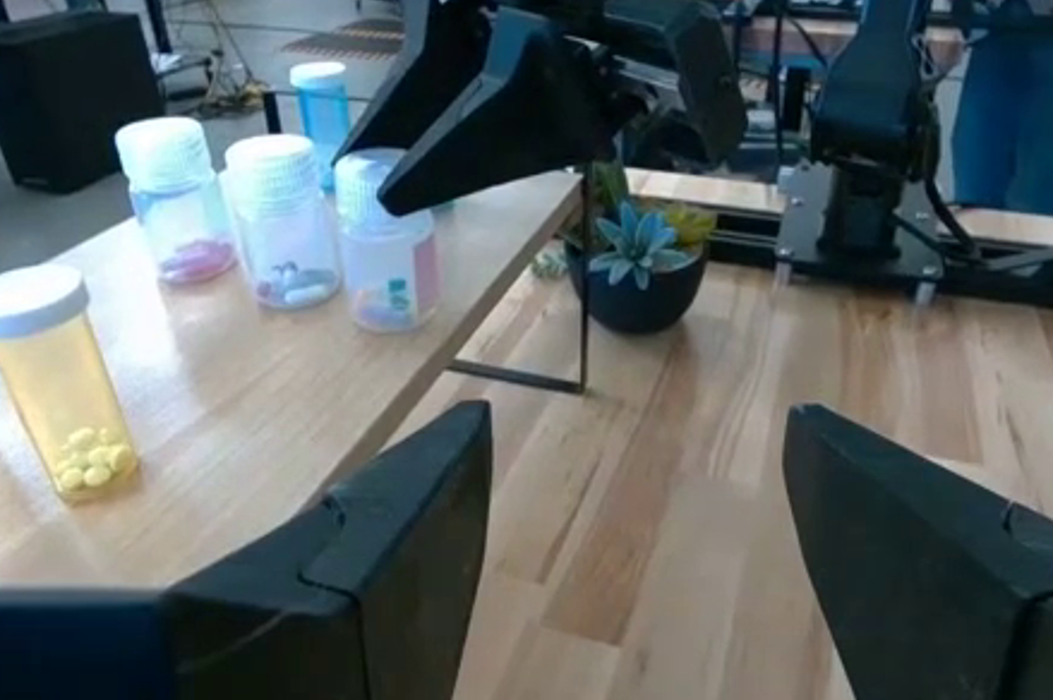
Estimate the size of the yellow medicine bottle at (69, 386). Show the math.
Physical size ≈ 6.8 cm
Endpoints: (10, 273), (122, 485)
Apparent size = √((122 − 10)² + (485 − 273)²) = 240 px
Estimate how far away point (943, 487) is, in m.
0.079
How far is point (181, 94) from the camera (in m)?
3.727
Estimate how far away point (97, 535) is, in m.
0.207
